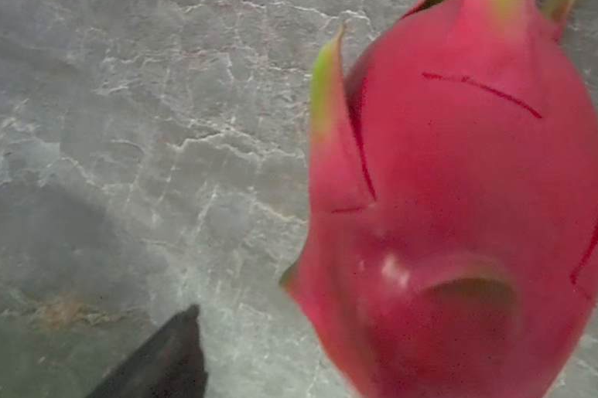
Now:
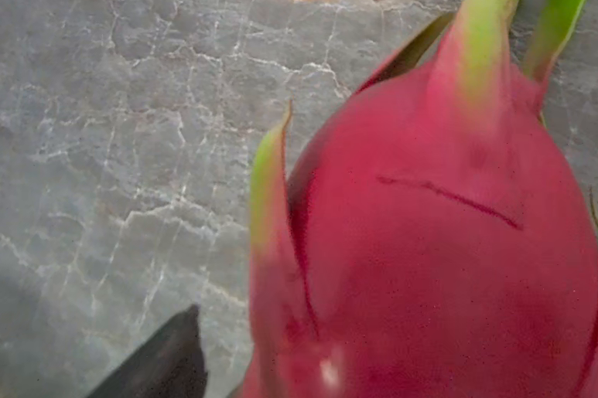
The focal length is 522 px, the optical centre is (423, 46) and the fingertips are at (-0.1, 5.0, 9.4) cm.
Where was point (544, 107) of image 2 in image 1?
[561, 45]
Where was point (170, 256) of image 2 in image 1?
[221, 178]
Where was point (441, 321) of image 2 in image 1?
[475, 184]
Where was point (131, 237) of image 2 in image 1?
[186, 161]
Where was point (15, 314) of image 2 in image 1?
[84, 225]
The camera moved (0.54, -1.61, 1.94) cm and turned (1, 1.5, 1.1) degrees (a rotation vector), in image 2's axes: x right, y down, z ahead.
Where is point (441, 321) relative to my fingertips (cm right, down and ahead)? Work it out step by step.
In image 1: (475, 184)
Lens distortion: small
Corrected for the turn = (475, 184) rotated by (-1, -1.5, -1.1) degrees = (464, 193)
Shift in y = 193 − 321 = -128 px
Pixels from centre = 193 − 46 = 147 px
Depth = (focal length × move down − pixels from centre × move ahead) ÷ shift = (522 × (-1.61) − 147 × 1.94) ÷ (-128) = (-840.42 − 285.18) ÷ (-128) = -1125.6 ÷ (-128) = 8.8 cm
Right of the camera ≈ 0.3 cm
Down from the camera ≈ 4.3 cm
Offset = (right, down, depth) − fingertips = (0.3, 4.3, 8.8) − (-0.1, 5.0, 9.4) = (0.4, -0.7, -0.6) cm
Is that point where the fingertips would close? yes
